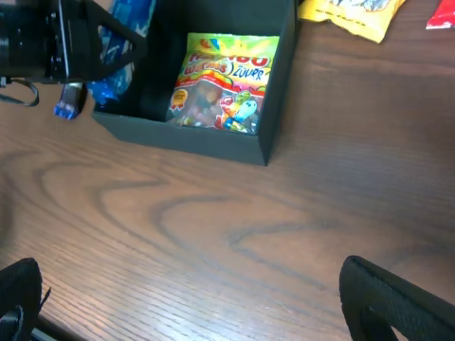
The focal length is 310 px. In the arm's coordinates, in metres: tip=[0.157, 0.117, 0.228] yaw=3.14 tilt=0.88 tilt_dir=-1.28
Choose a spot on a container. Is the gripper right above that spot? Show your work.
Container: at (198, 142)
Where the gripper would land: (265, 293)
Error right in the picture ≈ -0.055 m
Error up in the picture ≈ 0.156 m
Picture right, in the arm's axes = (cos(yaw), sin(yaw)) = (cos(3.14), sin(3.14)) = (-1.000, 0.002)
Picture up, in the arm's axes = (-sin(yaw), cos(yaw)) = (-0.002, -1.000)
Move = error right × picture right + error up × picture up = -0.055 × (-1.000, 0.002) + 0.156 × (-0.002, -1.000) = (0.055, -0.156) m
Goal = tip + move = (0.157, 0.117) + (0.055, -0.156) = (0.212, -0.039) m
Distance to move = √(0.055² + (-0.156)²) = 0.165 m
Lined up (within 0.02 m)? 0.165 ≥ 0.02, so no
